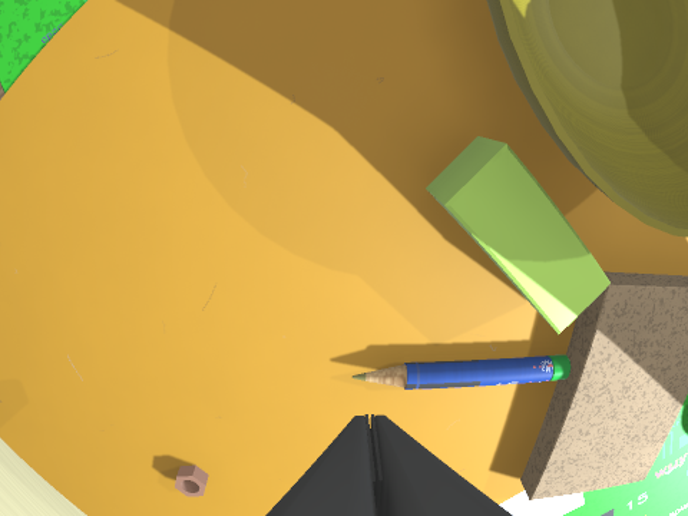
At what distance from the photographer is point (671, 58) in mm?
186

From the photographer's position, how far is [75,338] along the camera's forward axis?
0.751ft

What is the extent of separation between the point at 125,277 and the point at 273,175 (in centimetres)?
9.4

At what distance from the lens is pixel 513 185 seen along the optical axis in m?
0.173

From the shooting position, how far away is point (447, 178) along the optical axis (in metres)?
0.194

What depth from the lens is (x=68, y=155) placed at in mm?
196

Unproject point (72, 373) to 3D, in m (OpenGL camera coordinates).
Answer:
(-0.161, -0.069, -0.236)

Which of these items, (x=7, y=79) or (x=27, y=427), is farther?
(x=27, y=427)

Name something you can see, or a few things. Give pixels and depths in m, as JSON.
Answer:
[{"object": "block", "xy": [521, 230], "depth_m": 0.179}, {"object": "box", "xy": [622, 383], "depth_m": 0.231}, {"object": "nut", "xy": [189, 486], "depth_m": 0.262}, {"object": "bowl", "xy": [660, 102], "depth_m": 0.192}, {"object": "marker", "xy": [472, 373], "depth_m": 0.230}]

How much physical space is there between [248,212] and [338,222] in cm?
4.2

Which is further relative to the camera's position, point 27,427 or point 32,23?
point 27,427

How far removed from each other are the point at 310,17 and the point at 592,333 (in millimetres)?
209

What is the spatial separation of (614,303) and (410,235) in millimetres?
115

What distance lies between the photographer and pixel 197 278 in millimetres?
220

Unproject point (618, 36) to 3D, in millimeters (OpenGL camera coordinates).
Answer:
(138, 110, -184)

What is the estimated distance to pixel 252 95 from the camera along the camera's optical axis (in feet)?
0.633

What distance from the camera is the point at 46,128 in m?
0.190
